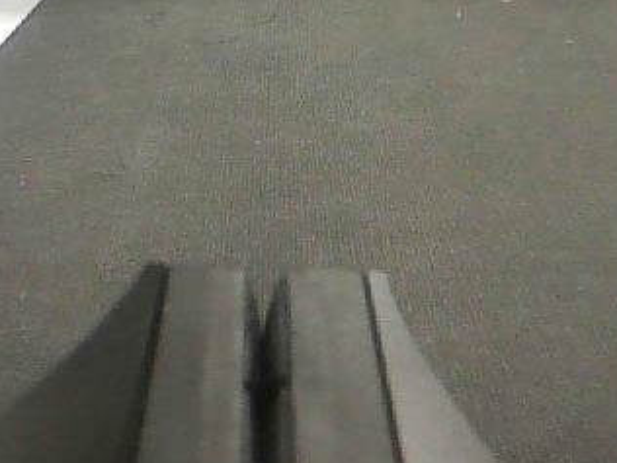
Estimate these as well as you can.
<question>Of point (297,139) and point (280,389), which one is farther from the camera?</question>
<answer>point (297,139)</answer>
<question>What depth does the camera see point (262,286) at?</question>
<answer>41.6 cm</answer>
<question>For point (600,294) and point (360,346), which is farther from the camera?</question>
<answer>point (600,294)</answer>
<question>distance point (297,139) and point (360,346)</question>
<answer>46.3 cm</answer>
<question>What distance is point (446,122) from the camera at?</question>
<answer>58.6 cm</answer>
<question>Estimate depth: point (114,251).</question>
<answer>44.1 cm</answer>
